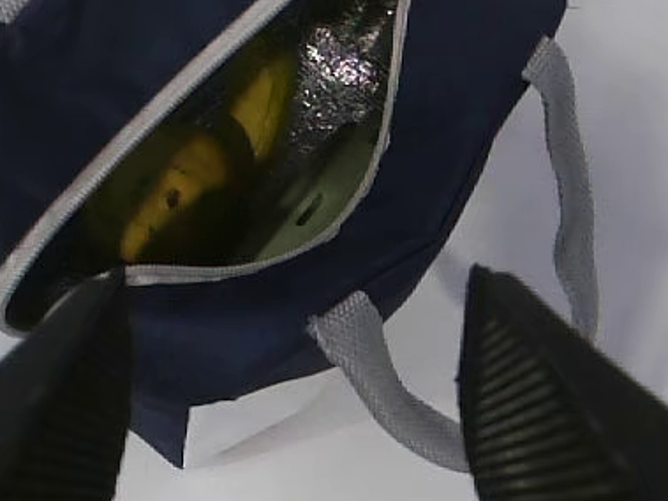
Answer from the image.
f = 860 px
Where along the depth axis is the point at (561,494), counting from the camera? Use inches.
3.5in.
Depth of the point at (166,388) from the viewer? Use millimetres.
258mm.
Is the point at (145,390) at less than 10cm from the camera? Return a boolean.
False
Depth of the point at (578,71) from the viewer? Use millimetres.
533mm.
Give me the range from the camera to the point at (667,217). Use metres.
0.503m.
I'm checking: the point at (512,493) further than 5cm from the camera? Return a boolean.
True
